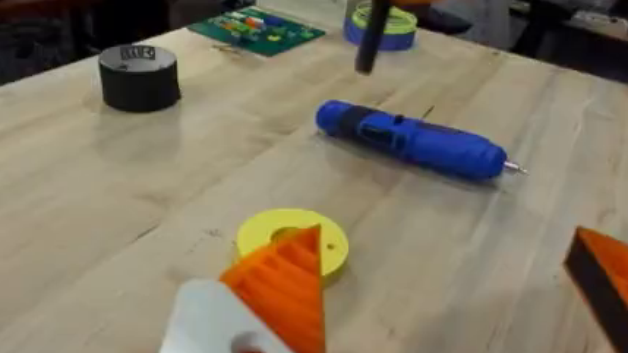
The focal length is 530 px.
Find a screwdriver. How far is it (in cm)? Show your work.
Pixel: (453, 151)
Edges: (316, 116), (525, 171)
Size in pixels = √((525 - 316)² + (171 - 116)²) = 216 px
Actual size ≈ 23.8 cm
Depth = focal length × actual size / size in pixels = 530 × 23.8 / 216 = 58.4 cm
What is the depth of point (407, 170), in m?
0.567
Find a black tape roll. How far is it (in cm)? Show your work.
Pixel: (138, 66)
Edges: (102, 82), (176, 74)
Size in pixels = √((176 - 102)² + (82 - 74)²) = 74 px
Actual size ≈ 8.1 cm
Depth = focal length × actual size / size in pixels = 530 × 8.1 / 74 = 58.0 cm
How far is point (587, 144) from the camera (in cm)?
66.9
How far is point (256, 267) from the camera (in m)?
0.171
